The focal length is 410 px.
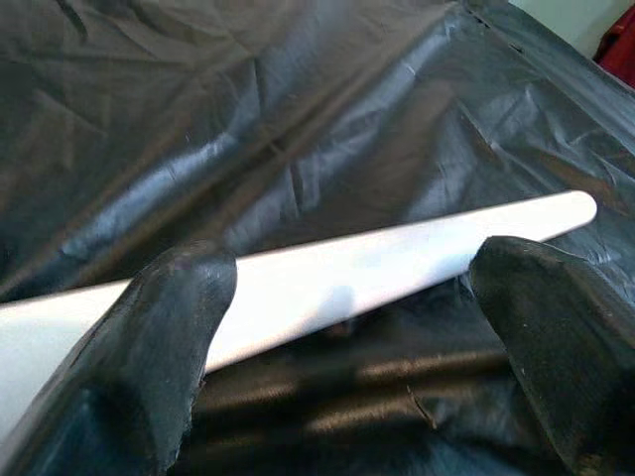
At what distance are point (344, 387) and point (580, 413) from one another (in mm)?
103

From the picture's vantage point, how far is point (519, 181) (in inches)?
11.52

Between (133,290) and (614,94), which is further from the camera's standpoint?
(614,94)

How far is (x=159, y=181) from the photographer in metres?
0.206

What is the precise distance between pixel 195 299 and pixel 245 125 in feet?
0.642

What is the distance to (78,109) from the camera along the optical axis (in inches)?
8.96

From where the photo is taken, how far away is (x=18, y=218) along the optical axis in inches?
6.66

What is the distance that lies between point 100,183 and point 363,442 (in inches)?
6.59

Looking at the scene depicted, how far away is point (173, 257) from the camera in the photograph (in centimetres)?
8.1

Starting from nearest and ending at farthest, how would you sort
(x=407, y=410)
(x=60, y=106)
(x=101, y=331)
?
(x=101, y=331) < (x=407, y=410) < (x=60, y=106)

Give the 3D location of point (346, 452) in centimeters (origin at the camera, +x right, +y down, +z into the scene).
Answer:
(0.9, 7.8, 14.5)

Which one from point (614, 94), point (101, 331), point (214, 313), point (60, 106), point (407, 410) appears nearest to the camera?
point (101, 331)

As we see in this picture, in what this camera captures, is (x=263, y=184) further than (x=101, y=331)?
Yes

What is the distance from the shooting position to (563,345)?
0.231ft

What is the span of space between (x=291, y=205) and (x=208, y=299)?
0.139 metres

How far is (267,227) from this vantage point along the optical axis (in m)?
0.209

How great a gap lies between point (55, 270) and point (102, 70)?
0.161m

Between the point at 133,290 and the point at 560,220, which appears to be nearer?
the point at 133,290

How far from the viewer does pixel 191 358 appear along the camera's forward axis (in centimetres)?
8.0

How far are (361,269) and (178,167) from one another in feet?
0.402

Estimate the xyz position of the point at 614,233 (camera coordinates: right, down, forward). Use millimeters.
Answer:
(206, -2, 281)

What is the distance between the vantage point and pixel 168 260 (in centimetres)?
8.0

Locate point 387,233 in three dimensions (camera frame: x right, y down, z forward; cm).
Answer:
(2.8, -0.1, 17.2)
